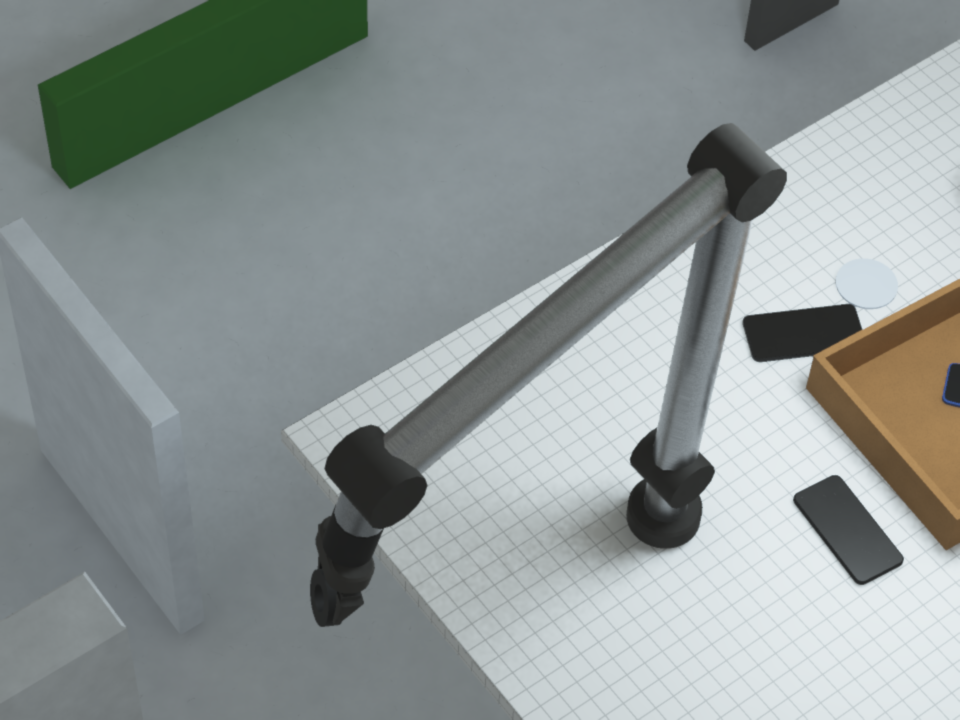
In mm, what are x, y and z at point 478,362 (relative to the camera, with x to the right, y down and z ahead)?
(-2, 3, 2513)

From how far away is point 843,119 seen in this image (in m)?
3.56

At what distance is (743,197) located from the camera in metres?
2.56

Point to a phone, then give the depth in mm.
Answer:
(799, 331), 3317 mm

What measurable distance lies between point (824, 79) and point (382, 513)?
2610 mm

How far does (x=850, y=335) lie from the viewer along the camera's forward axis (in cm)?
331.6

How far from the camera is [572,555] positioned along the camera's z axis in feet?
10.19

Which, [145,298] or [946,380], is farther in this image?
[145,298]

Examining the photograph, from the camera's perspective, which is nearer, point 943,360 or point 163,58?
point 943,360

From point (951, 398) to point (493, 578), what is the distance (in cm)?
67.8

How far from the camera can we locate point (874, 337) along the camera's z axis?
3.25 m

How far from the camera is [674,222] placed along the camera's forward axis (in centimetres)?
255.6

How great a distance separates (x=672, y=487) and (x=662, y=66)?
2.01m

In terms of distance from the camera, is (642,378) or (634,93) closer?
(642,378)

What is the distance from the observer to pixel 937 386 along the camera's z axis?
3277mm

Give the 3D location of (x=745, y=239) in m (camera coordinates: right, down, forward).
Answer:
(0.291, -0.132, 2.665)

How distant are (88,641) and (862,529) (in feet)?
3.80

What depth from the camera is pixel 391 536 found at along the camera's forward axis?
10.221 ft
